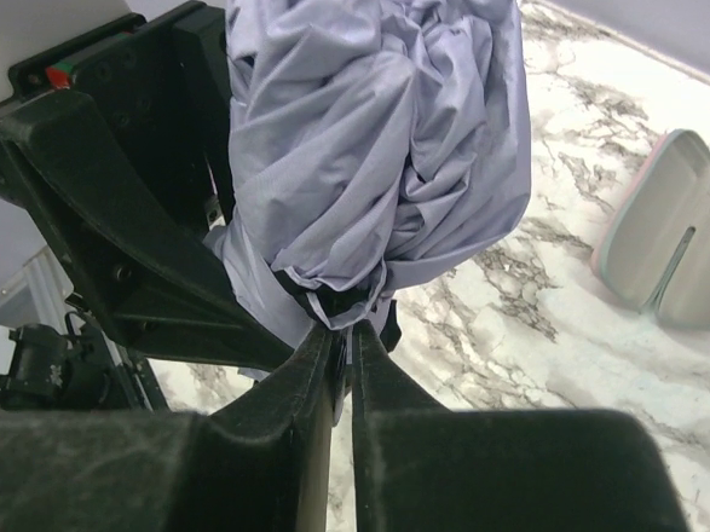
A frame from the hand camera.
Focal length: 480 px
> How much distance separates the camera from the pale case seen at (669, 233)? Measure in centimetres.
The camera is 46.0 cm from the pale case seen at (669, 233).
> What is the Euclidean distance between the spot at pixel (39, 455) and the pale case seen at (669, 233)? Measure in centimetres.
I get 54.3 cm.
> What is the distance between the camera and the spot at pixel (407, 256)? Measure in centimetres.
It's 12.2 cm away.
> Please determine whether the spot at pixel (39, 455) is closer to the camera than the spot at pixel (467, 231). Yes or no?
yes
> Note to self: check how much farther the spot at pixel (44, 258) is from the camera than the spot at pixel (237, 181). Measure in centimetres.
Roughly 62.8 cm farther from the camera.
